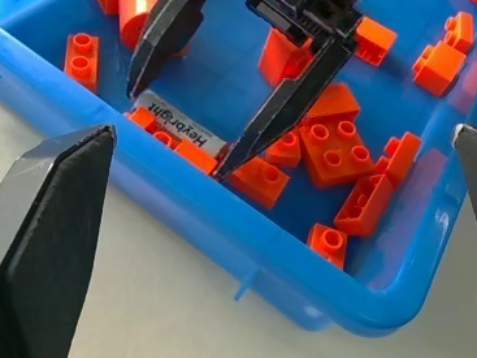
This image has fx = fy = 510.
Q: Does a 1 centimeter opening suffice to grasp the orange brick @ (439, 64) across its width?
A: no
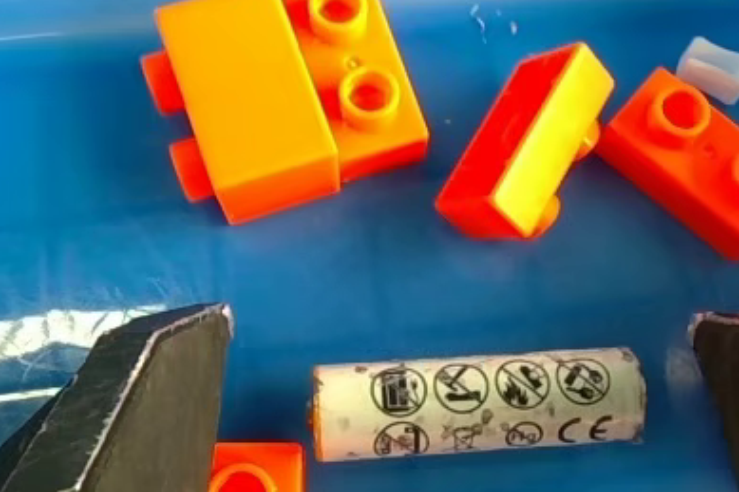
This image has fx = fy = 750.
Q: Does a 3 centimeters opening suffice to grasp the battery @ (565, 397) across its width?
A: yes
